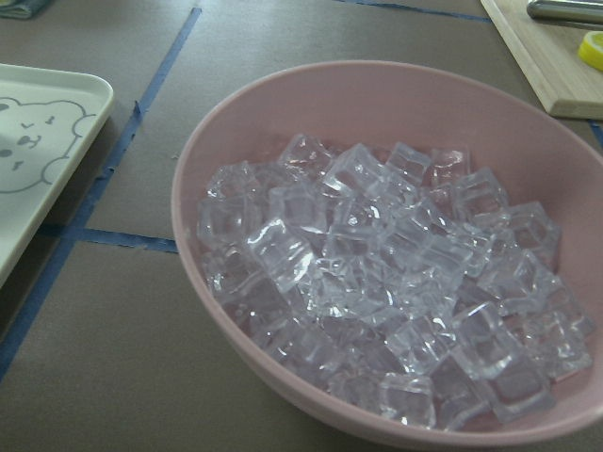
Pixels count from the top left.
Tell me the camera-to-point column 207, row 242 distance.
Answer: Roughly 191 mm.
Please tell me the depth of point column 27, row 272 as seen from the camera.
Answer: That's 251 mm.
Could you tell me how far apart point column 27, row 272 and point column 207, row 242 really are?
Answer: Approximately 132 mm.
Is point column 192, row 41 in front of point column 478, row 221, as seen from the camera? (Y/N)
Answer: N.
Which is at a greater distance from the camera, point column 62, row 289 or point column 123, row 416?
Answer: Point column 62, row 289 sits farther back.
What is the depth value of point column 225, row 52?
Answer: Depth: 426 mm.
